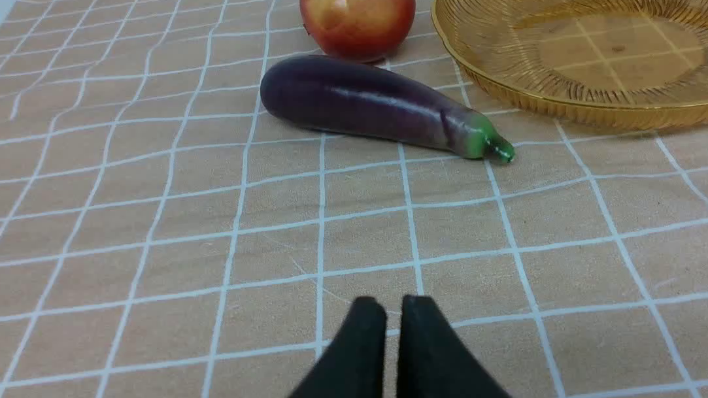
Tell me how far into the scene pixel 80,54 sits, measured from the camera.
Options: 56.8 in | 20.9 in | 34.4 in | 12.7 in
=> 20.9 in
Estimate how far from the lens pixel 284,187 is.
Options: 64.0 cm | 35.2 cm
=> 35.2 cm
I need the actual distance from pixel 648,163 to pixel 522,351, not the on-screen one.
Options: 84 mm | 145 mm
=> 145 mm
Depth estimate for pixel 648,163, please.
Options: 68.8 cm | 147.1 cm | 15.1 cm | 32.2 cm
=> 32.2 cm
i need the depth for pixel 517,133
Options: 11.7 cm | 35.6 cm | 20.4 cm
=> 35.6 cm
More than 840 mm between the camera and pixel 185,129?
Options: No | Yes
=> No
